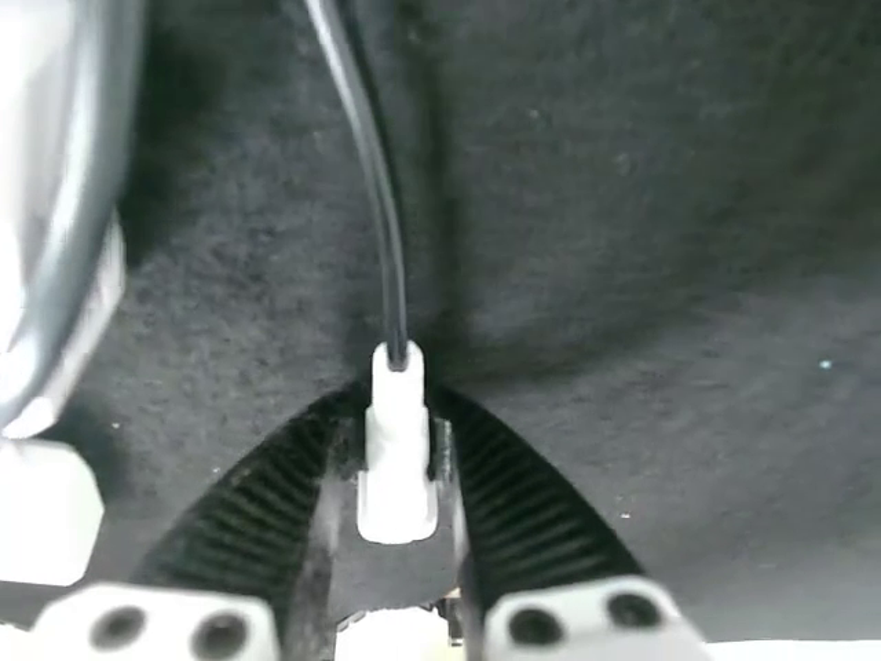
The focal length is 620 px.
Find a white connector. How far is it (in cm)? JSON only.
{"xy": [395, 489], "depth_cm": 11.9}
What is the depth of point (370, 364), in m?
0.11
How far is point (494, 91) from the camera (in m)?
0.07
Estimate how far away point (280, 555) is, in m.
0.09
